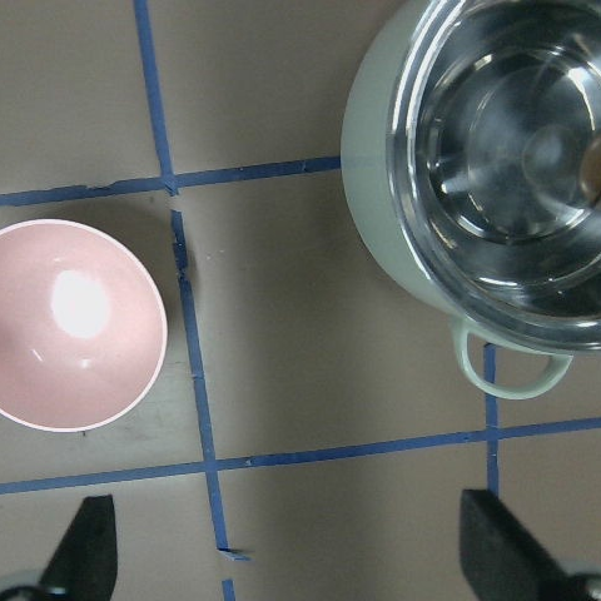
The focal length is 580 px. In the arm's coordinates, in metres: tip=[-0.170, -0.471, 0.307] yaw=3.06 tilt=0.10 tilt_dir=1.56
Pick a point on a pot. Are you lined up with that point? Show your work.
Pot: pixel (490, 113)
Going straight down, the gripper lands at: (251, 295)
Offset right in the picture ≈ 0.165 m
Offset up in the picture ≈ 0.133 m
Picture right, in the arm's axes = (cos(yaw), sin(yaw)) = (cos(3.06), sin(3.06)) = (-0.997, 0.082)
Picture up, in the arm's axes = (-sin(yaw), cos(yaw)) = (-0.082, -0.997)
Move = offset right × picture right + offset up × picture up = 0.165 × (-0.997, 0.082) + 0.133 × (-0.082, -0.997) = (-0.175, -0.119) m
Target = tip + move = (-0.170, -0.471) + (-0.175, -0.119) = (-0.345, -0.590) m
Length of the move = √((-0.175)² + (-0.119)²) = 0.212 m
Lined up (within 0.02 m)? 0.212 ≥ 0.02, so no
